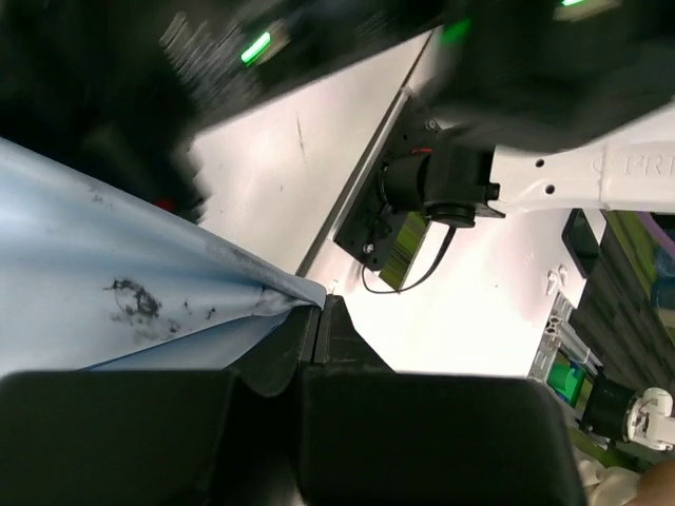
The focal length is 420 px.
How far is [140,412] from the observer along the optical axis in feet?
0.105

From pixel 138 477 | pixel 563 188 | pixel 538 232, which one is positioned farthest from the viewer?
pixel 538 232

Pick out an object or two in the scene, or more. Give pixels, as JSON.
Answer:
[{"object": "pillowcase", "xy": [116, 295]}]

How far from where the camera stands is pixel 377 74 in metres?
0.450

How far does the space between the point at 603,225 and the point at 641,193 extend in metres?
0.649

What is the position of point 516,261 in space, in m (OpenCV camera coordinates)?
(0.283, 0.008, 0.653)

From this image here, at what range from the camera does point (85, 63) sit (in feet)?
0.363

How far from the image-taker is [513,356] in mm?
675

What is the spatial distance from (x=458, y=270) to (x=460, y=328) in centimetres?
8.3

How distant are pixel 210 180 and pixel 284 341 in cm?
28.4

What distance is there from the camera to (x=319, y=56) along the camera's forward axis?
0.444 ft

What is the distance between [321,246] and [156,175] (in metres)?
0.296

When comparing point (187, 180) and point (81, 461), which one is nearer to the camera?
point (81, 461)

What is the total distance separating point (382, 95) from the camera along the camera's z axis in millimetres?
457

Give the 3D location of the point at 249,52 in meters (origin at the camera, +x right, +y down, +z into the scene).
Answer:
(-0.027, -0.062, 0.125)

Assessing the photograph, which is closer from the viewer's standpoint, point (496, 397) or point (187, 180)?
point (496, 397)

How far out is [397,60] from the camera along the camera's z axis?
46.6 cm

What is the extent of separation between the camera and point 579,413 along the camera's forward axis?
824 millimetres
